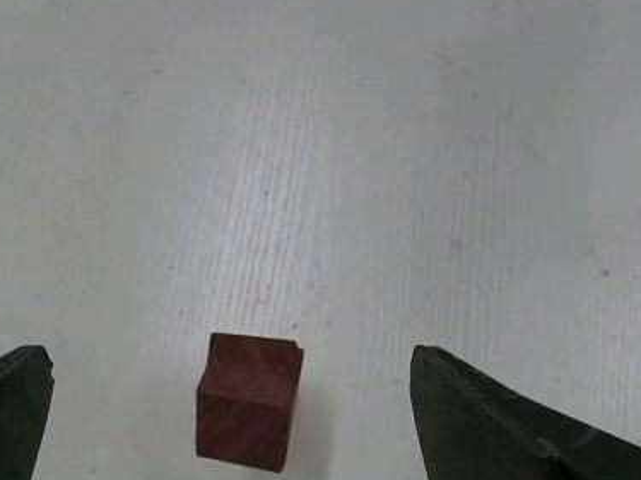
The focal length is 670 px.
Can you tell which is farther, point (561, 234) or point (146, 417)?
point (561, 234)

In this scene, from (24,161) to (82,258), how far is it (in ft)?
0.198

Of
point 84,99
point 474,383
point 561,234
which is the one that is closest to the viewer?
point 474,383

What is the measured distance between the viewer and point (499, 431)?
98 mm

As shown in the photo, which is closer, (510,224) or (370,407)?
(370,407)

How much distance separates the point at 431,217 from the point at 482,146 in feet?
0.139

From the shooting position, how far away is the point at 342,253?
0.306m

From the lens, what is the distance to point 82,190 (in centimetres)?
31.5

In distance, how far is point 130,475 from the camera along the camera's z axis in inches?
10.88

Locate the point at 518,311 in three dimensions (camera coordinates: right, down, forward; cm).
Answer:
(8.5, 3.2, 29.8)

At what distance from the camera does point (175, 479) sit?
276 mm

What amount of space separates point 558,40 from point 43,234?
0.262 meters

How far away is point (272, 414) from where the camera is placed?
0.199 metres

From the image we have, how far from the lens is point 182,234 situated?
12.15 inches

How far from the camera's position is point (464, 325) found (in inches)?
11.67

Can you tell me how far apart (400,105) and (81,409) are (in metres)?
0.204

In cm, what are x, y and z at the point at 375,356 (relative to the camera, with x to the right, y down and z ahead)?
(2.3, 5.1, 29.2)
